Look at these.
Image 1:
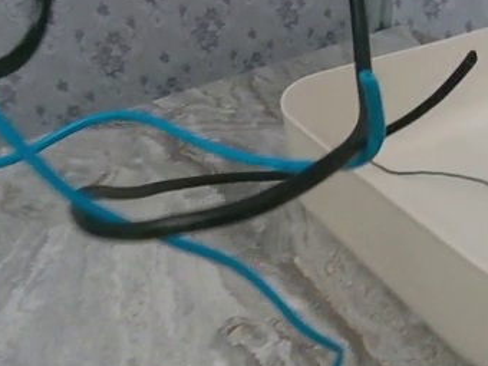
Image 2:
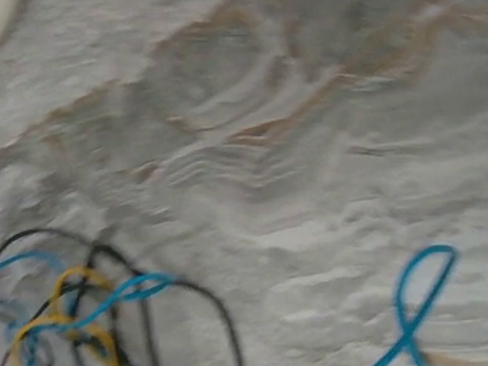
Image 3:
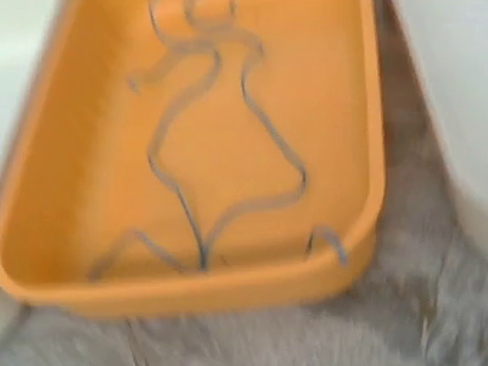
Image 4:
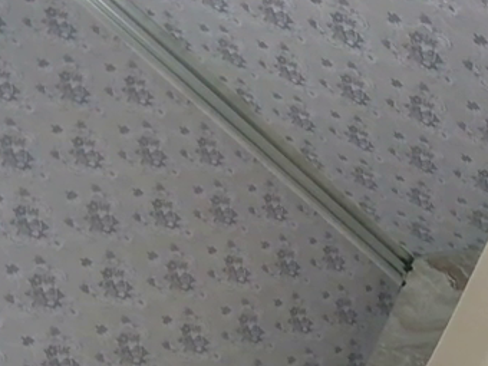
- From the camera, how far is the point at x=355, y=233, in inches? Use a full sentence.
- By my estimate, the point at x=355, y=233 is 35.2 inches from the camera.
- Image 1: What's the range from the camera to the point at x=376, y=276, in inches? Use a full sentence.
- The distance from the camera to the point at x=376, y=276 comes out to 13.5 inches.
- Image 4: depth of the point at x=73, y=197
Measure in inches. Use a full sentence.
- The point at x=73, y=197 sits 28.2 inches from the camera.
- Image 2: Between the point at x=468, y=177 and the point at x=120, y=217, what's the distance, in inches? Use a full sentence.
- The distance from the point at x=468, y=177 to the point at x=120, y=217 is 5.1 inches.
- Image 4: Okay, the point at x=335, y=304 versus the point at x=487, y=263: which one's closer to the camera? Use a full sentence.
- Measured from the camera, the closer of the point at x=335, y=304 and the point at x=487, y=263 is the point at x=487, y=263.
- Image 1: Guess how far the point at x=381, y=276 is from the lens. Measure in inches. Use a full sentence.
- Seen from the camera, the point at x=381, y=276 lies at a depth of 12.7 inches.
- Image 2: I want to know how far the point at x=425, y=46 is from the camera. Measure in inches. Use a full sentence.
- The camera sees the point at x=425, y=46 at a depth of 5.4 inches.
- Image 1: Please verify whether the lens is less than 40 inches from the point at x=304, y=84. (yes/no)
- Yes
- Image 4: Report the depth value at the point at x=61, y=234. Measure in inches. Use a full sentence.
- The distance from the camera to the point at x=61, y=234 comes out to 27.5 inches.
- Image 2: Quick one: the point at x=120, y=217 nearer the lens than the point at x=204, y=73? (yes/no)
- No
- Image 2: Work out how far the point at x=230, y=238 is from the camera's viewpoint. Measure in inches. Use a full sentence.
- Relative to the camera, the point at x=230, y=238 sits at a depth of 7.1 inches.
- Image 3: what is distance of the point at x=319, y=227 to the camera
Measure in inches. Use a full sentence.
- From where the picture was taken, the point at x=319, y=227 is about 14.2 inches away.
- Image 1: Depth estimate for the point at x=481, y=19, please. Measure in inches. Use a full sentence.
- The depth of the point at x=481, y=19 is 24.9 inches.
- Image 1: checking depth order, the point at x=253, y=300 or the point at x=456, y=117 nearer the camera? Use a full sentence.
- Between the point at x=253, y=300 and the point at x=456, y=117, the one closer to the camera is the point at x=253, y=300.
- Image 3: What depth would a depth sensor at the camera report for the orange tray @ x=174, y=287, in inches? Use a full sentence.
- The z-distance from the camera to the orange tray @ x=174, y=287 is 11.5 inches.
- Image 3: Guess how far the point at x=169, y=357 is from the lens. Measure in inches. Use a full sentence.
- Measured from the camera, the point at x=169, y=357 is 13.7 inches away.
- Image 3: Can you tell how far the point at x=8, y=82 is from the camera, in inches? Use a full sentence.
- The estimated depth of the point at x=8, y=82 from the camera is 23.0 inches.
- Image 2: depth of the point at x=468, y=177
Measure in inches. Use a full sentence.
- The point at x=468, y=177 has a depth from the camera of 5.3 inches.
